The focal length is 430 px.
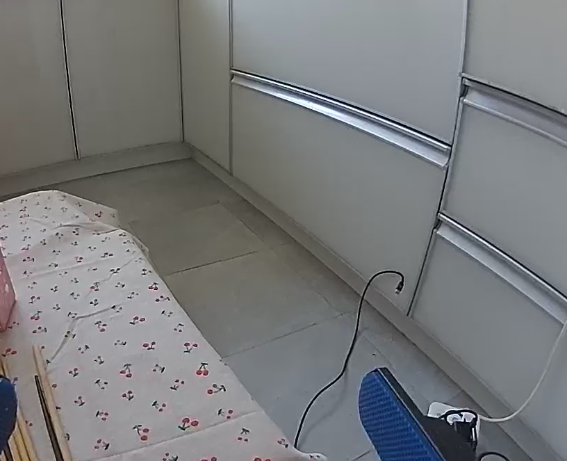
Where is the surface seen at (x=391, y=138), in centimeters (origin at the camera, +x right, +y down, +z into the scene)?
(19.3, -16.0, 72.5)

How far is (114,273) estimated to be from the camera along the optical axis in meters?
0.525

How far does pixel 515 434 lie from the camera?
1.861ft

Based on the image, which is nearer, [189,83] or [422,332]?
[422,332]

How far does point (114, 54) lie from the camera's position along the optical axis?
4.177 feet

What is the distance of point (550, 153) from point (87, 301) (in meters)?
0.617

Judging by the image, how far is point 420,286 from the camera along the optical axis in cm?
73.6

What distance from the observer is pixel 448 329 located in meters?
0.693

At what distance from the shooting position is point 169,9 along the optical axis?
4.279ft

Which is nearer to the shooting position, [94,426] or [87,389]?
[94,426]

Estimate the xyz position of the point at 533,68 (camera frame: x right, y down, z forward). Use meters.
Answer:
(0.332, -0.206, 0.456)

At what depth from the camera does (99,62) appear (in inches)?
49.33

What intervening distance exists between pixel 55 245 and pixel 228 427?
0.395 m

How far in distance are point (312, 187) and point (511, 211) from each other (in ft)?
1.628

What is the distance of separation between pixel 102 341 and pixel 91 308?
0.203ft

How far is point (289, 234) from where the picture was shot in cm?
116.8

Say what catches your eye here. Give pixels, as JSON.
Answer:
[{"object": "black cable", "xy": [347, 360]}]

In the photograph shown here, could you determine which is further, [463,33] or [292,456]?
[463,33]
